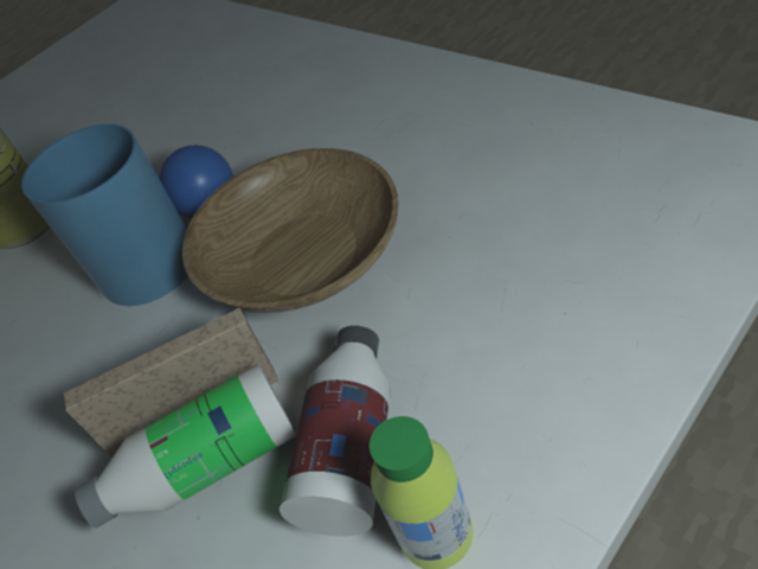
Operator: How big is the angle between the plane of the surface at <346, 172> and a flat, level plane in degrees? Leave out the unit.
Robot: 50
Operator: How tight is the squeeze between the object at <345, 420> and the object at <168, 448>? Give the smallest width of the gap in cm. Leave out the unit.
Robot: 0.6
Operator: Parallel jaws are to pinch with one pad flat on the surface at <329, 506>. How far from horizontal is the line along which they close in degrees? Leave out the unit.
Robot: 0
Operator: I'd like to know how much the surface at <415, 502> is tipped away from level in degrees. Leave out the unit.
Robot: 66
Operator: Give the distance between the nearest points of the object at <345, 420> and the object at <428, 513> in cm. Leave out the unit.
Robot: 1.0
